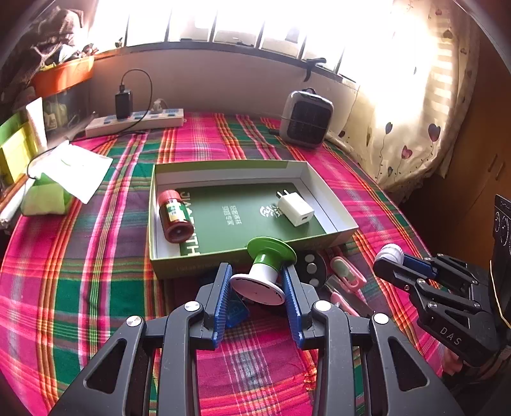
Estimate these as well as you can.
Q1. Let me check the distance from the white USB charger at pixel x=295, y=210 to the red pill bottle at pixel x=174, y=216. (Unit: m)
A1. 0.147 m

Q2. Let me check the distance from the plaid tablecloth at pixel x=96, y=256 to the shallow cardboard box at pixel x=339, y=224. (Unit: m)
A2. 0.312 m

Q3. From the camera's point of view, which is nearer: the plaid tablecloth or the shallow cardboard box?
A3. the plaid tablecloth

